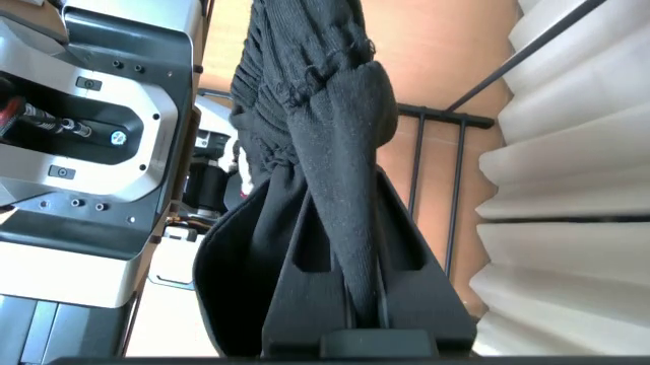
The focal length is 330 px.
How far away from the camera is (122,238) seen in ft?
1.242

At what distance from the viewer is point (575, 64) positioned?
33.37 inches

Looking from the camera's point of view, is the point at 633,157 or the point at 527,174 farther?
the point at 527,174

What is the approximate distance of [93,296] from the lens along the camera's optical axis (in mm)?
343

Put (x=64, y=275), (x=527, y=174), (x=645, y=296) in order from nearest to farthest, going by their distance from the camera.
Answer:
(x=64, y=275), (x=645, y=296), (x=527, y=174)

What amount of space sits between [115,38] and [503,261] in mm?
1215

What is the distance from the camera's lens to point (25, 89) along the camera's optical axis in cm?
35.6

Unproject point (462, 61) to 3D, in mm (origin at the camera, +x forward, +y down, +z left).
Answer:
(1207, -457, -515)

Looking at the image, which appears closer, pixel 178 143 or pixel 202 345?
pixel 178 143

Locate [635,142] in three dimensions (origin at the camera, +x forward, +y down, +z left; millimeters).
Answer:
(623, -81, -601)

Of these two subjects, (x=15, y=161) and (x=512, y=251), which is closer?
(x=15, y=161)

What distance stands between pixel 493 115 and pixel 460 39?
0.311m

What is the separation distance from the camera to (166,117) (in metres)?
0.396

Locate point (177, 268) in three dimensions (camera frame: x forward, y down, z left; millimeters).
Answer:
(965, 250, 435)

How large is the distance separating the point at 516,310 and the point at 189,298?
1.068 metres

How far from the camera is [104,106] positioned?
384 mm

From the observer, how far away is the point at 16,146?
351 mm

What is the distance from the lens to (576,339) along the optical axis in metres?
0.726

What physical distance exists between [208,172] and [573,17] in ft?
3.515

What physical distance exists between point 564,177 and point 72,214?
3.251 feet

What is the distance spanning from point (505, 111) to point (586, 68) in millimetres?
320

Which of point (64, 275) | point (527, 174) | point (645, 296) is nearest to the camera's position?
point (64, 275)

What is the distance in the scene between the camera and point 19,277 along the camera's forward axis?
0.333 metres
